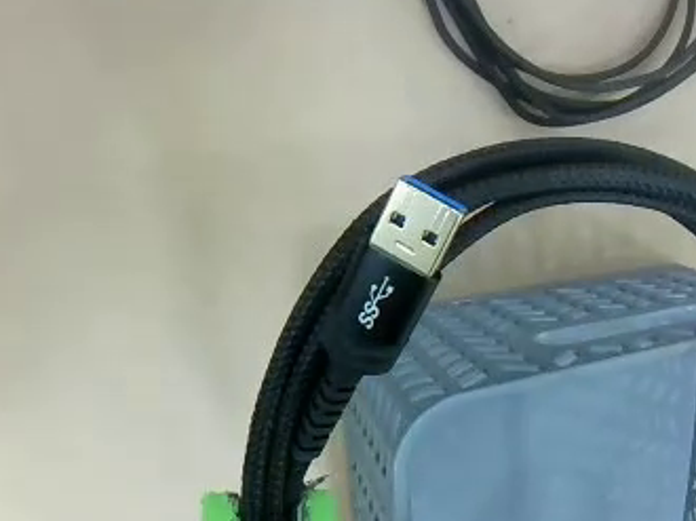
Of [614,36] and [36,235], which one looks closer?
[36,235]

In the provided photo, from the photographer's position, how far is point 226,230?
1.060 feet

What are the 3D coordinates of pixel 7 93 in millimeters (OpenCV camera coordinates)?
(-139, -72, 290)

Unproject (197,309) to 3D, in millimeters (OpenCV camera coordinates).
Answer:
(-65, 21, 327)

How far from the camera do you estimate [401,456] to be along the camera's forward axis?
22.5 cm

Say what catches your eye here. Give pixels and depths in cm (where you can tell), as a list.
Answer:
- USB plug [408,256]: 11.9 cm
- held cable [292,416]

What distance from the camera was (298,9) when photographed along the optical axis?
1.021 ft

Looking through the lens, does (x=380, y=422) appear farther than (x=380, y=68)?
No

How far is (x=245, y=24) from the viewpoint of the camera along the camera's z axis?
307 mm

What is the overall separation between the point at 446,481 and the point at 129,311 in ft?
0.579

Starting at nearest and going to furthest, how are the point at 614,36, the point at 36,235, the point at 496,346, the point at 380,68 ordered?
the point at 496,346 → the point at 36,235 → the point at 380,68 → the point at 614,36

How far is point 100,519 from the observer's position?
1.102 feet

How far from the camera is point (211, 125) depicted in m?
0.313

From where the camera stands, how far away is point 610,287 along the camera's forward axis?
1.105ft

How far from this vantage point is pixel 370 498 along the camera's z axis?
30.2 cm

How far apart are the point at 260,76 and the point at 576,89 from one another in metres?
0.144

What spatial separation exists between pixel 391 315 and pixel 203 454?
0.245 m

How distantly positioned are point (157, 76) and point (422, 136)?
0.385ft
